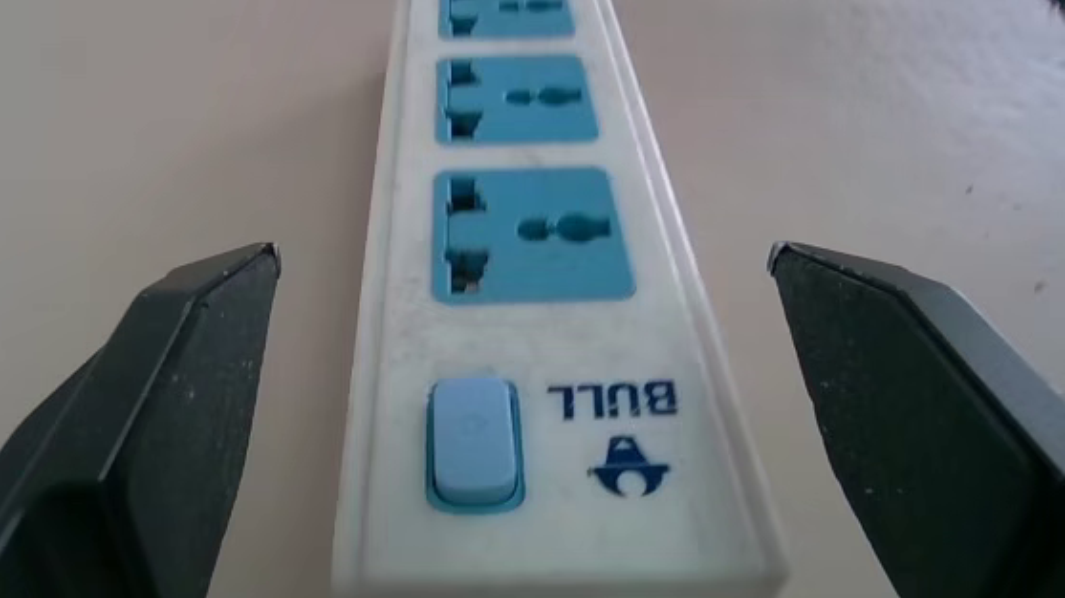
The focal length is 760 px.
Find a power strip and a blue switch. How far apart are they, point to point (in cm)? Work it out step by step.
Power strip: at (553, 478), depth ≈ 9.8 cm
Blue switch: at (473, 411), depth ≈ 10.3 cm
Offset in the image plane ≈ 1.3 cm
Depth offset = 10.3 - 9.8 = 0.5 cm
Straight-line distance = √(offset in the image plane² + depth offset²) = √(1.3² + 0.5²) = 1.4 cm
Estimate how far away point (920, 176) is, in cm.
18.1
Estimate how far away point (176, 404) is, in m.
0.068
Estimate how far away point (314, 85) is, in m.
0.212
